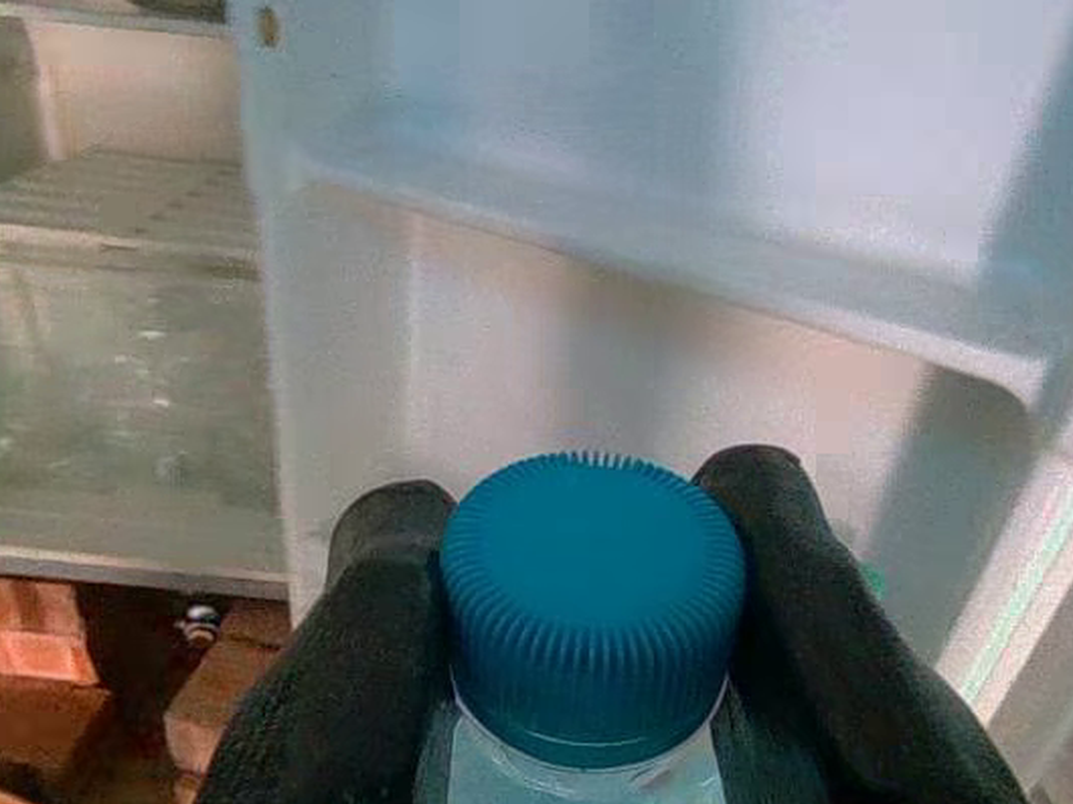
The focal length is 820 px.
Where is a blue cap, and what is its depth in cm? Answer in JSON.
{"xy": [594, 568], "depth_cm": 7.7}
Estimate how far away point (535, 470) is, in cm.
8.9
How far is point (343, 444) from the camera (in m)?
0.469
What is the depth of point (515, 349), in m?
0.424
